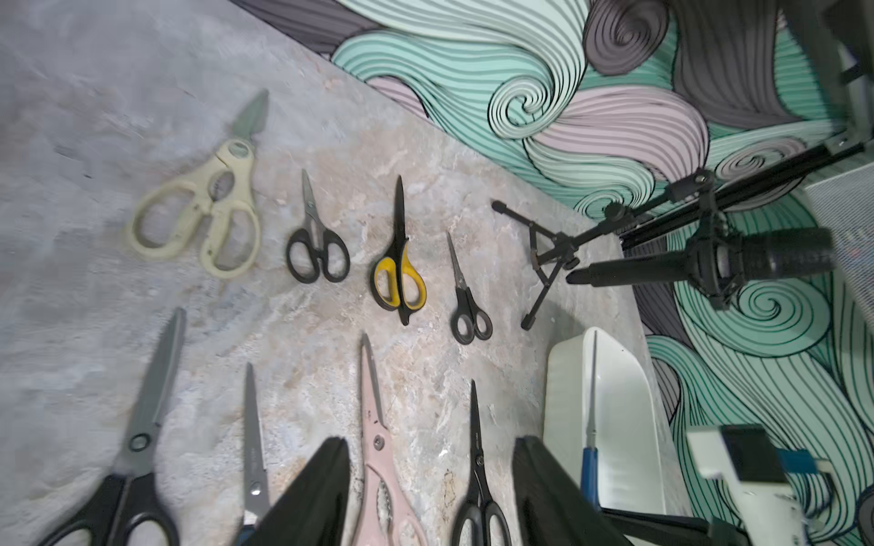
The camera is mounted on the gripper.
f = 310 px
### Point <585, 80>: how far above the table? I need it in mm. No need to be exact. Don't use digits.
One hundred fifty-seven millimetres.

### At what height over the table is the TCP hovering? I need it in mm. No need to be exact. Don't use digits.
One hundred ninety-one millimetres.

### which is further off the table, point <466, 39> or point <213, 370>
Point <466, 39>.

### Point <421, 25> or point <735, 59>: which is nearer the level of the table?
Point <421, 25>.

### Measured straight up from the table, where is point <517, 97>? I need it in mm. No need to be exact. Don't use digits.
Eighty-four millimetres.

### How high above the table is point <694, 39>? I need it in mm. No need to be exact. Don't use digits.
Two hundred sixty-seven millimetres.

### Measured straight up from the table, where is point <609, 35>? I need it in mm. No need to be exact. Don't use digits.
Two hundred seven millimetres.

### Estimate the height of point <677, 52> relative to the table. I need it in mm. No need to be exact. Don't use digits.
Two hundred forty-eight millimetres.

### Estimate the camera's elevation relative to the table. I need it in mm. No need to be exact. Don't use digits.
Two hundred eighty millimetres.

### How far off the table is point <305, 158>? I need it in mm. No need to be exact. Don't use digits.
Zero millimetres.

